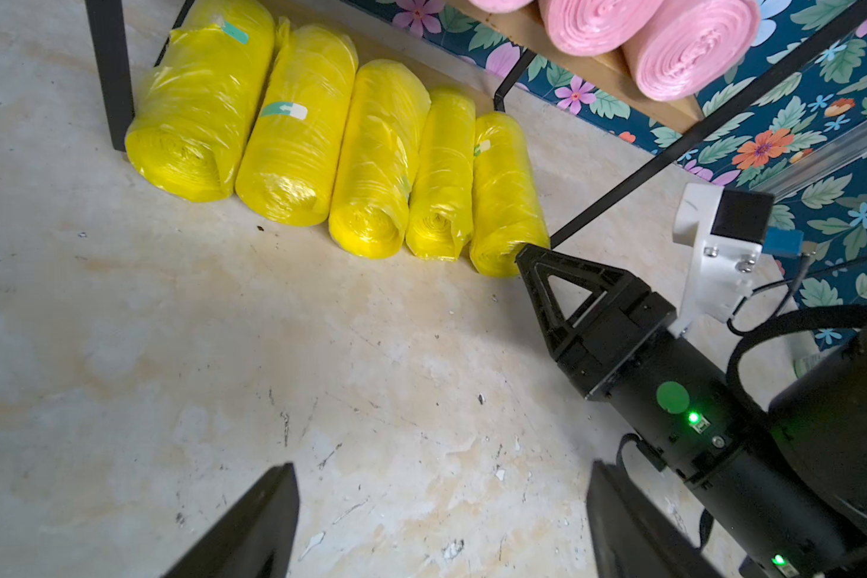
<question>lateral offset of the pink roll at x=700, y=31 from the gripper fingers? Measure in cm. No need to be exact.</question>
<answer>right 10</answer>
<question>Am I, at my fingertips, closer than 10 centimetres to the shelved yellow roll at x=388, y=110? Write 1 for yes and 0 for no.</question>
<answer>0</answer>
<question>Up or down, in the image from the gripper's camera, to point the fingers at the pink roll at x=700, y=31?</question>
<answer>up</answer>
